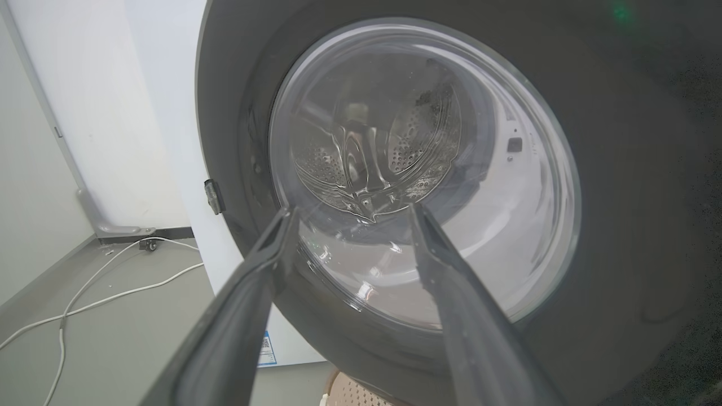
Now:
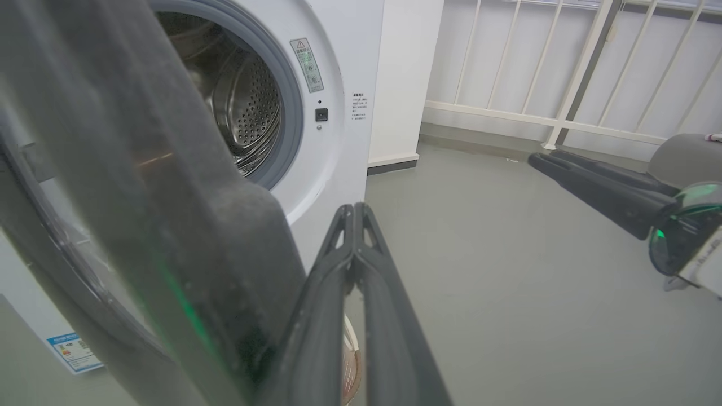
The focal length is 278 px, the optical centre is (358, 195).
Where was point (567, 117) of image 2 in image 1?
out of view
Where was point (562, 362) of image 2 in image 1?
out of view
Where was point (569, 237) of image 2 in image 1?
out of view
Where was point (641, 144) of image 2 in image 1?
out of view
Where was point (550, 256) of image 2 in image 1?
out of view
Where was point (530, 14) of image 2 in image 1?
out of view
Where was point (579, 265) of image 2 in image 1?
out of view
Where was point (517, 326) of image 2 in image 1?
out of view
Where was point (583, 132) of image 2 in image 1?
out of view
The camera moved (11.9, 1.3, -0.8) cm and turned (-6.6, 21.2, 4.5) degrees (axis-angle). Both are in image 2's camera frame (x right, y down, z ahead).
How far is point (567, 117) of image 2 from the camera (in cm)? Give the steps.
Match in image 1: out of view, so can't triangulate
Estimated depth ≈ 119.4 cm
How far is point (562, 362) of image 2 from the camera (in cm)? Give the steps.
Match in image 1: out of view, so can't triangulate
Estimated depth ≈ 61.2 cm
